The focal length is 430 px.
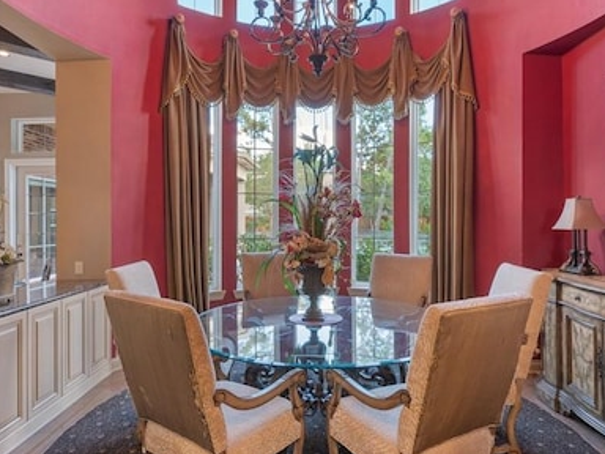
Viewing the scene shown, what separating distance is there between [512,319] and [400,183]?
3.22 metres

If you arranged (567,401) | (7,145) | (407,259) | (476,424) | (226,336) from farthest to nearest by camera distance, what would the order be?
1. (7,145)
2. (407,259)
3. (567,401)
4. (226,336)
5. (476,424)

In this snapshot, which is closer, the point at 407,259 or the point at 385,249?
the point at 407,259

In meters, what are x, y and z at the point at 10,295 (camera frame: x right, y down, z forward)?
(-1.81, 0.42, 2.67)

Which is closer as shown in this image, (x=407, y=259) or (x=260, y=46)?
(x=407, y=259)

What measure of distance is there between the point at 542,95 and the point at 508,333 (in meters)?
2.89

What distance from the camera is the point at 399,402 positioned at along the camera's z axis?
1.63 metres

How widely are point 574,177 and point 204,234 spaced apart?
3.38 meters

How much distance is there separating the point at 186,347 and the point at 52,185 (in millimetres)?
5689

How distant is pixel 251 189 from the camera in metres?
4.91

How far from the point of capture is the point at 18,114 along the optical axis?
6.57 meters

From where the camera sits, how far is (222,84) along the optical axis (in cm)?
449

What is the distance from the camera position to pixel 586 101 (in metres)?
3.50

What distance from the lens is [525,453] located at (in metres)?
2.54

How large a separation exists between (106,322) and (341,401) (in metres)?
2.52

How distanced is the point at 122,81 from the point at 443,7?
322 cm

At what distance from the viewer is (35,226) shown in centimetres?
586

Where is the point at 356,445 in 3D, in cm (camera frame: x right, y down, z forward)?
(23, 93, 185)

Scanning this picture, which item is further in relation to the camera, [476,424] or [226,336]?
[226,336]

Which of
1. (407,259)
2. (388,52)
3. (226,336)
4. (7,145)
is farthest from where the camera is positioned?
(7,145)

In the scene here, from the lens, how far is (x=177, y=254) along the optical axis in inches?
164

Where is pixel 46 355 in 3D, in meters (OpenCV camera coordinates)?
(-1.70, 0.85, 2.86)

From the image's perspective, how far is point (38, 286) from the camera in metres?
3.37
